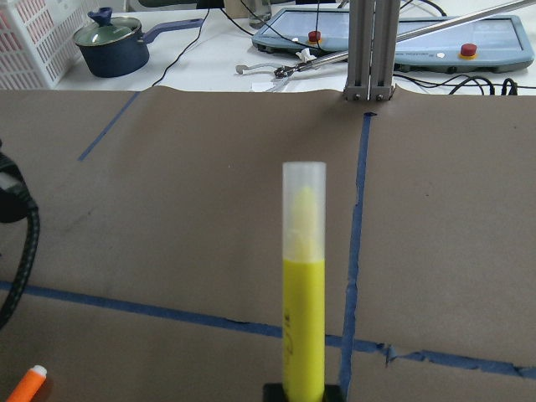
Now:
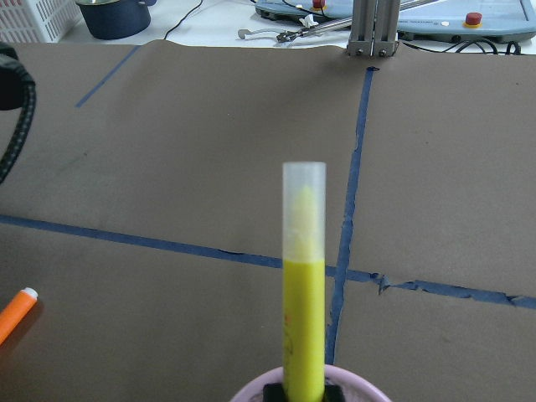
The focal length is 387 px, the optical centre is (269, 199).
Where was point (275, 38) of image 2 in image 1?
[273, 73]
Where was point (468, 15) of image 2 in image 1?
[463, 47]
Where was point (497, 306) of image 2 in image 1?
[504, 377]
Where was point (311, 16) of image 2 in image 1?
[307, 49]
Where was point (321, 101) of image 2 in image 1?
[320, 151]
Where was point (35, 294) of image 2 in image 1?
[44, 371]
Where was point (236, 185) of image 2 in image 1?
[240, 245]
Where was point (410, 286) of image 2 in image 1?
[417, 357]
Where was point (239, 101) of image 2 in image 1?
[239, 152]
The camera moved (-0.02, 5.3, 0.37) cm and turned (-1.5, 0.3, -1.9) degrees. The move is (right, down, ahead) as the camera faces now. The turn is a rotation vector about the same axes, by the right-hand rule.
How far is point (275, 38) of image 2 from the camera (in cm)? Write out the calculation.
Same point in image 1: (273, 73)
Lens distortion: small
Without the rotation = (273, 73) rotated by (1.5, -0.3, 1.9) degrees = (275, 62)
Shift in y = 62 − 38 = 24 px
Pixels from centre = 62 − 199 = -137 px
Depth = (focal length × move down − pixels from centre × move ahead) / shift = (387 × 5.3 − (-137) × 0.37) / 24 = (2051.1 − (-50.69)) / 24 = 2101.79 / 24 = 87.6 cm
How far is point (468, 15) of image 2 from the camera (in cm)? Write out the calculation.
Same point in image 1: (463, 47)
Lens distortion: small
Without the rotation = (463, 47) rotated by (1.5, -0.3, 1.9) degrees = (468, 42)
Shift in y = 42 − 15 = 27 px
Pixels from centre = 42 − 199 = -157 px
Depth = (focal length × move down − pixels from centre × move ahead) / shift = (387 × 5.3 − (-157) × 0.37) / 27 = (2051.1 − (-58.09)) / 27 = 2109.19 / 27 = 78.1 cm
